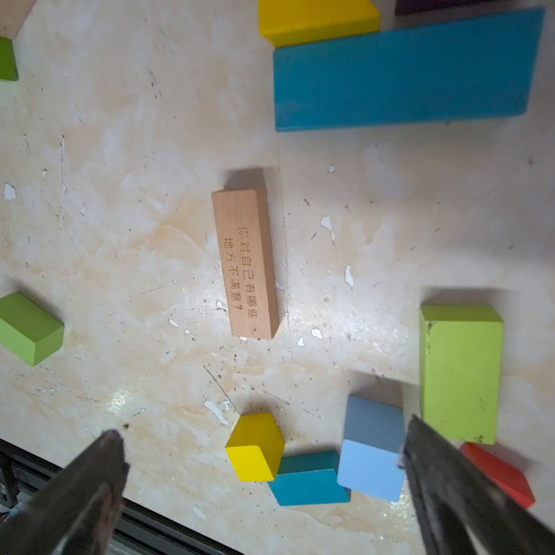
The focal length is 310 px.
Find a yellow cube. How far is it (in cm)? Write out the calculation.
Location: (255, 446)
Edge pixels: (225, 448), (284, 446)
Apparent span = √((284 − 225)² + (448 − 446)²) = 59 px
Actual span ≈ 3.8 cm
Depth = focal length × actual span ÷ apparent span = 310 × 3.8 ÷ 59 = 20.0 cm
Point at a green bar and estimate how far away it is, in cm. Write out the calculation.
Location: (462, 332)
Edge pixels: (460, 440), (462, 306)
Apparent span = √((462 − 460)² + (440 − 306)²) = 134 px
Actual span ≈ 6.2 cm
Depth = focal length × actual span ÷ apparent span = 310 × 6.2 ÷ 134 = 14.3 cm
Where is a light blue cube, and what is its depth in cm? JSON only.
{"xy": [370, 472], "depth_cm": 15.4}
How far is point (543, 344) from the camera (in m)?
0.14
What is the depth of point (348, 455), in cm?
15.6
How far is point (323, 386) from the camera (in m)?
0.18
